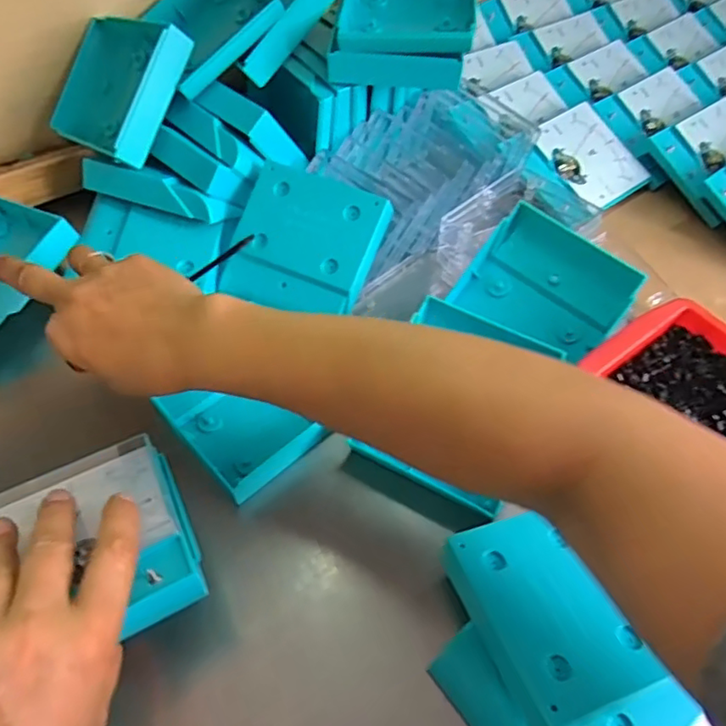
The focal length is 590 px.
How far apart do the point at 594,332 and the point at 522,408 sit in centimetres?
18.8

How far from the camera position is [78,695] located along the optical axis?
232 millimetres

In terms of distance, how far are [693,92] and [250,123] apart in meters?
0.425

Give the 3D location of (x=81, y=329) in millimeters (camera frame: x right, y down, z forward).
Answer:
(-153, -18, 319)

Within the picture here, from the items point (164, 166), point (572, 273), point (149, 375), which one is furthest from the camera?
point (164, 166)

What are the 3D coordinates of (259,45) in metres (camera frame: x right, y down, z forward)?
(-0.079, -0.242, 0.447)

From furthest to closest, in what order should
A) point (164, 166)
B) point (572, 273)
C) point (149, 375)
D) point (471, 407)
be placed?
1. point (164, 166)
2. point (572, 273)
3. point (149, 375)
4. point (471, 407)

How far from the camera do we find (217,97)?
0.449m

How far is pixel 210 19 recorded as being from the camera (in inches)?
19.58

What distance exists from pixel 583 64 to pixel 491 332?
0.355 meters

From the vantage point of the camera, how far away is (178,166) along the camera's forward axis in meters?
0.439

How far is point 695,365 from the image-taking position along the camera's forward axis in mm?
379

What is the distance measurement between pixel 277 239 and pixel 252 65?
0.141m

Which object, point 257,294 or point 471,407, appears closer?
point 471,407

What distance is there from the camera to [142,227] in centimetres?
44.9

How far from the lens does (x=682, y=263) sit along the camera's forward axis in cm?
49.1

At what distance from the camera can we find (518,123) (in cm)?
49.8

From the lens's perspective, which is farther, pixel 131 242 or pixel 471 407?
pixel 131 242

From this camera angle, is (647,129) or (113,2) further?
(647,129)

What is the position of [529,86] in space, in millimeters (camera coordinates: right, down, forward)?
(157, -261, 553)

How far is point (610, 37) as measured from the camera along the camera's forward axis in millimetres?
607

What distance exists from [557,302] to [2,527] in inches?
14.02

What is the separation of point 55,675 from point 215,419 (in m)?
0.191
